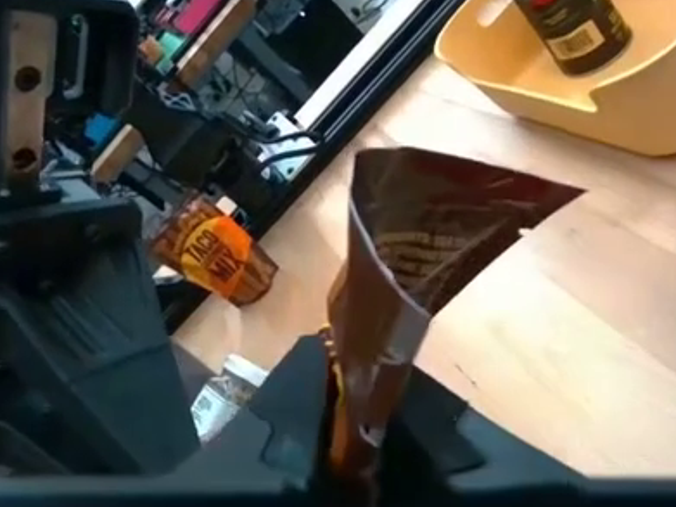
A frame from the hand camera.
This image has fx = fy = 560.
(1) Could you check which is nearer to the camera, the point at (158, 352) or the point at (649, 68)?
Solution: The point at (158, 352).
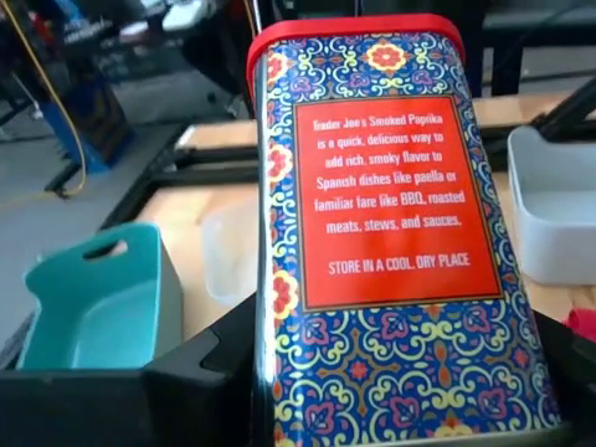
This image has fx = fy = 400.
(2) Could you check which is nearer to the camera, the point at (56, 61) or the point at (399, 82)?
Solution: The point at (399, 82).
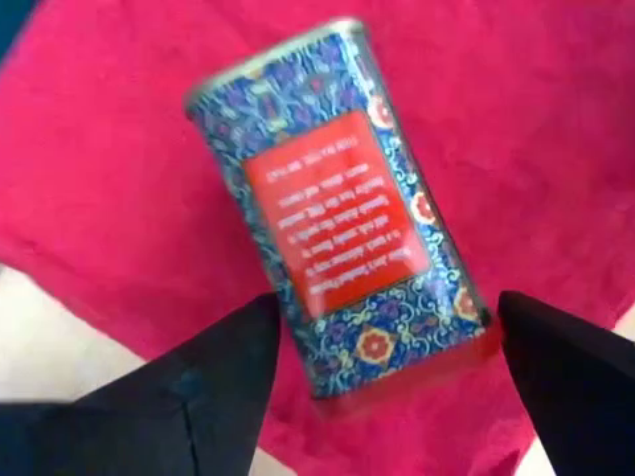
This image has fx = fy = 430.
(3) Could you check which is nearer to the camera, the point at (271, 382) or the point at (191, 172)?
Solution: The point at (271, 382).
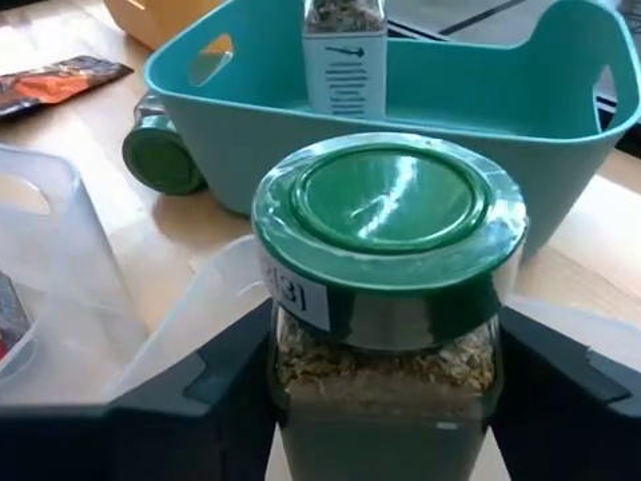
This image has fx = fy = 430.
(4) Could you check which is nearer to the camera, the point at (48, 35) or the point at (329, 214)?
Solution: The point at (329, 214).
